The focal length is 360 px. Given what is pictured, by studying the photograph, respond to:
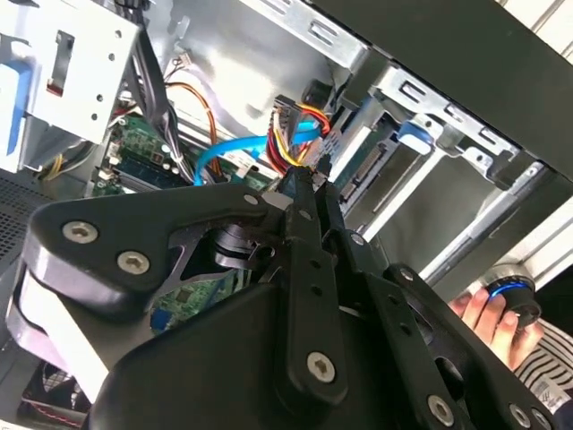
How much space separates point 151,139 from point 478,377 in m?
0.311

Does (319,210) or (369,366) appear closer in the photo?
(369,366)

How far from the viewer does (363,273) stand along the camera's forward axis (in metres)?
0.103

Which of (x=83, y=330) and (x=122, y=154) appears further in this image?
(x=122, y=154)

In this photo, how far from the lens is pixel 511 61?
0.143m

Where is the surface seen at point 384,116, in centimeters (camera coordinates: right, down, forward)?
(5.2, -5.0, 18.5)

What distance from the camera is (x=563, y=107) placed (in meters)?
0.154

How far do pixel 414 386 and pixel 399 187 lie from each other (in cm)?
14.6

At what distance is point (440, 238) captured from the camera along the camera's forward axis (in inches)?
9.68

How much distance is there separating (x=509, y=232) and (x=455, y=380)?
0.127 m

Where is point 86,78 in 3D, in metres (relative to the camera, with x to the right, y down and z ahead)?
(-0.088, -0.060, 0.157)

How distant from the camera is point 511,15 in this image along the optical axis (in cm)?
13.5

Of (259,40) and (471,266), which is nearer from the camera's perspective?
(471,266)

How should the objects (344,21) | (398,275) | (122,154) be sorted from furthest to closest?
(122,154)
(344,21)
(398,275)

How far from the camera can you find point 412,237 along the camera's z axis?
10.87 inches

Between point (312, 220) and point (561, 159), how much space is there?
13.5 centimetres

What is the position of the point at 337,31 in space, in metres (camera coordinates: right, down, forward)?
(0.021, -0.072, 0.141)

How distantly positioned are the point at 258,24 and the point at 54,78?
18.2cm

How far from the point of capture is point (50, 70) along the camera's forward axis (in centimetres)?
15.5

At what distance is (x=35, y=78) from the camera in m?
0.156

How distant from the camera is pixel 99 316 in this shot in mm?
66

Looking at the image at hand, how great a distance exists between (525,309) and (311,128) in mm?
353

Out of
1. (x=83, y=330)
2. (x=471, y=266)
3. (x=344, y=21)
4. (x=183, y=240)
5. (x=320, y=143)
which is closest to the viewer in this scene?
(x=83, y=330)
